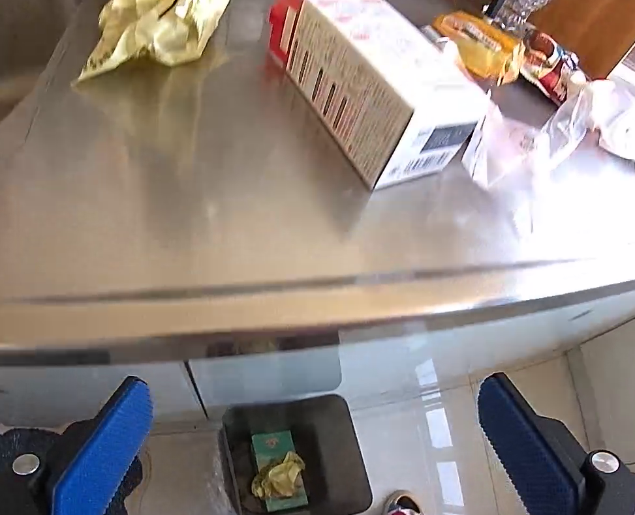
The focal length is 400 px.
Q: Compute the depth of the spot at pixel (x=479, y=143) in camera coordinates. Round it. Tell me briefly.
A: Roughly 22 centimeters.
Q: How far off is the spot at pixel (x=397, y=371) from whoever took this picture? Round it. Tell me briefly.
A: 53 centimeters.
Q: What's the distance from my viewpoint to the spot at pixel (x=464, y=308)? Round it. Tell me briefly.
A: Roughly 20 centimeters from the viewpoint.
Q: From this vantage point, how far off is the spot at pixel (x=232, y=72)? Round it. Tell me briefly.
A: Estimated at 24 centimeters.
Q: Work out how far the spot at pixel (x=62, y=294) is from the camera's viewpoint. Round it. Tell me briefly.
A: 15 centimeters, roughly.
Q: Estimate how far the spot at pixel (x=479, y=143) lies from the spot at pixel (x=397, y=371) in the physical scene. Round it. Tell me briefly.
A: Around 39 centimeters.
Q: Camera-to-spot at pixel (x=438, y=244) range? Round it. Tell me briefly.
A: Maybe 21 centimeters.
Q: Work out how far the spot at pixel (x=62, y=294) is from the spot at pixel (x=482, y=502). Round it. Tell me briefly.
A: 116 centimeters or so.
